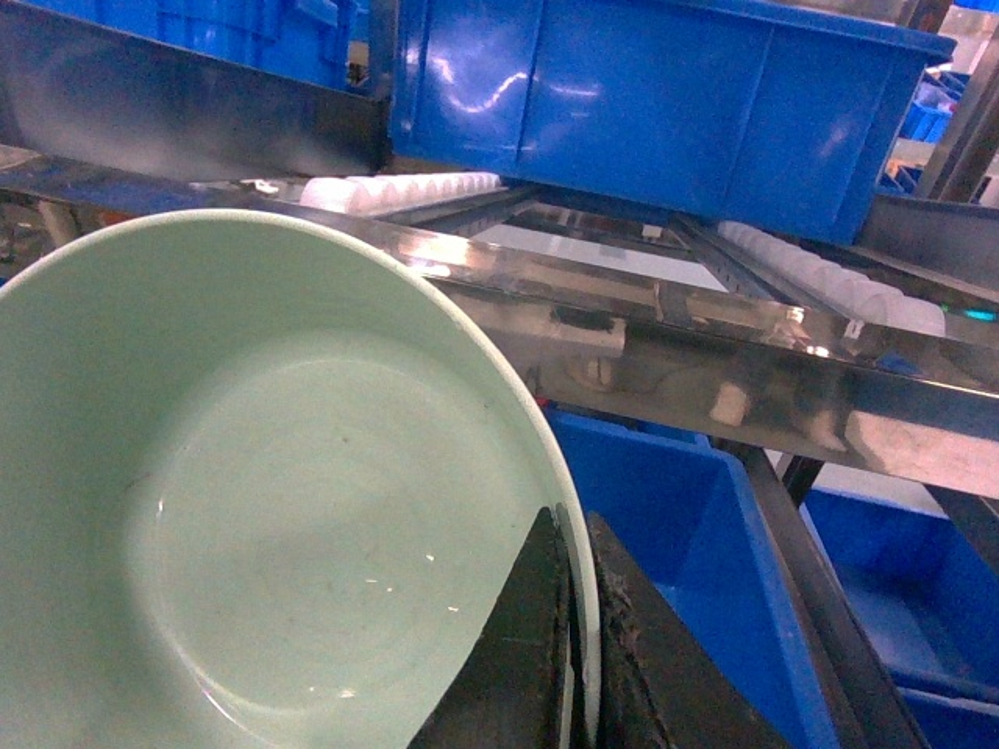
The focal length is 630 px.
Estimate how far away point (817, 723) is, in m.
0.36
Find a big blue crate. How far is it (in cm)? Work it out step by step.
Pixel: (754, 113)
Edges: (399, 43), (893, 140)
Span in the image = √((893 − 399)² + (140 − 43)²) = 503 px
Actual span ≈ 48.5 cm
Depth = focal length × actual span / span in the image = 630 × 48.5 / 503 = 60.7 cm
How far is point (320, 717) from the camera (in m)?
0.12
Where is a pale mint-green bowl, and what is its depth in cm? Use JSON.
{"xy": [278, 472], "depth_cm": 12.9}
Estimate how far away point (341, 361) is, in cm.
12.3
